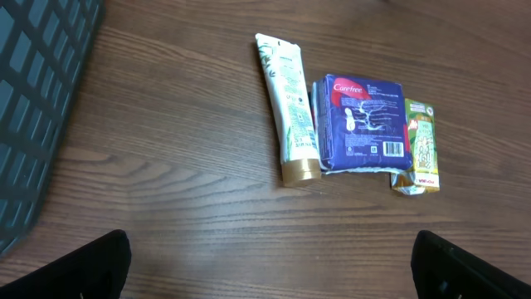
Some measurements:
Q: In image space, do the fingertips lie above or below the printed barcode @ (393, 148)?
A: below
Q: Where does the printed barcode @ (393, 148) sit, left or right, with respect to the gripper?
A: right
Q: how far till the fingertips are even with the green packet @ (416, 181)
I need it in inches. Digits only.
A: 9.6
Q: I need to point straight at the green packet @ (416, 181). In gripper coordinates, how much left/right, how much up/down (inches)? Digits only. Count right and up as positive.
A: (8.1, -5.1)
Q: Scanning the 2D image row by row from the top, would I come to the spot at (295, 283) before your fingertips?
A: no
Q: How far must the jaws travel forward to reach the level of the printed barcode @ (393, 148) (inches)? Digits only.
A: 9.7
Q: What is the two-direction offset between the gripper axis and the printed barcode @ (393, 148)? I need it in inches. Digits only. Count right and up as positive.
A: (6.5, -3.1)
